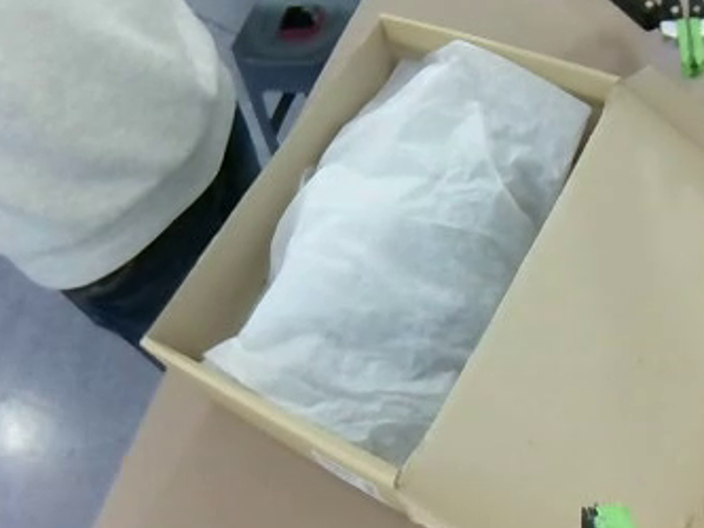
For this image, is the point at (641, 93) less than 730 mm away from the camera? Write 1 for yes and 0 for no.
1
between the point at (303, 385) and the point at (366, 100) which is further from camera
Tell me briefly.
The point at (366, 100), by depth.
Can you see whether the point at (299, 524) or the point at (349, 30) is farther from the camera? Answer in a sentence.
The point at (349, 30) is deeper.
